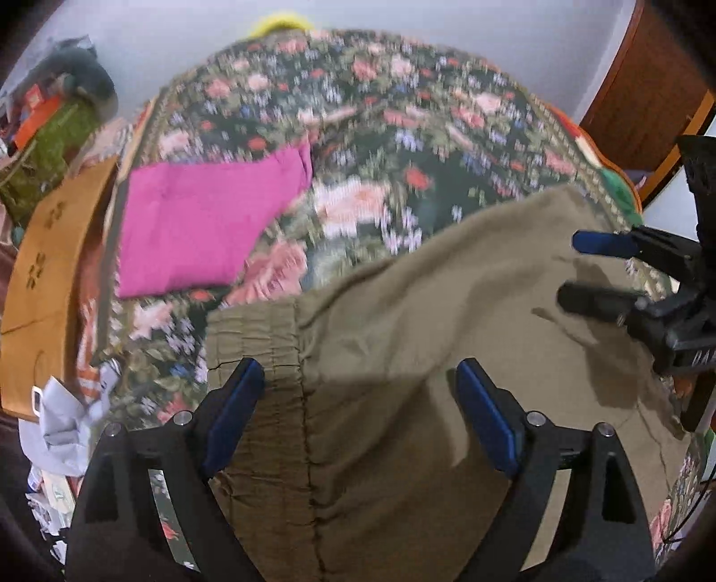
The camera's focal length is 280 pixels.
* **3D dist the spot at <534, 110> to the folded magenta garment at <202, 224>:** 54 centimetres.
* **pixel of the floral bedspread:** <403, 134>
